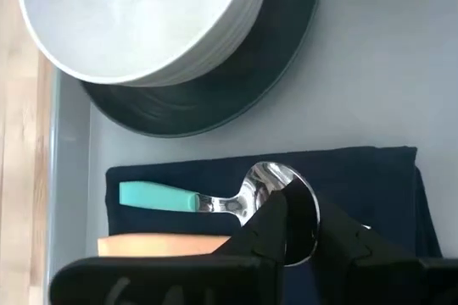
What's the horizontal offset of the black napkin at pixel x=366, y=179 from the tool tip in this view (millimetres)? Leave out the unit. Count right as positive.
50

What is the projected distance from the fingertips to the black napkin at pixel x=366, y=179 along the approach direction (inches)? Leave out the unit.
2.2

